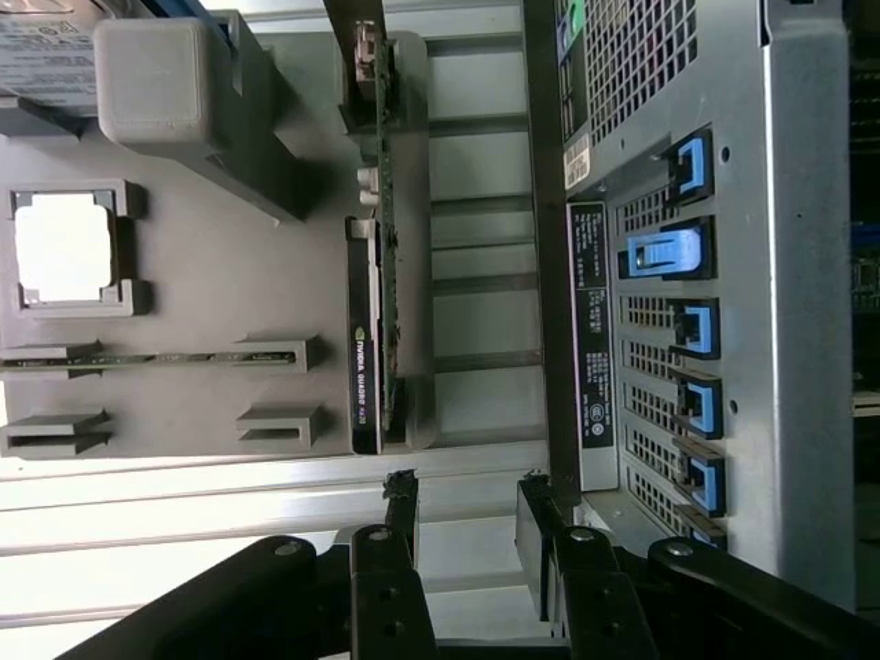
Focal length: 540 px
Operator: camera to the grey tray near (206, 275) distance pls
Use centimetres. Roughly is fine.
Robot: I'd say 27 centimetres.
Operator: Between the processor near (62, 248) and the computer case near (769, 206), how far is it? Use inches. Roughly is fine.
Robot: Somewhere around 11 inches.
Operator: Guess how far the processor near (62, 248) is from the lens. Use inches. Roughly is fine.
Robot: Around 10 inches.
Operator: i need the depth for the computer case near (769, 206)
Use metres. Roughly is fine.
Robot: About 0.11 metres.
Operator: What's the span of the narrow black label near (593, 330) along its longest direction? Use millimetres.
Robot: I'd guess 119 millimetres.
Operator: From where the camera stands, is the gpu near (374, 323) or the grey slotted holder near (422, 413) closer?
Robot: The gpu, by the look of it.
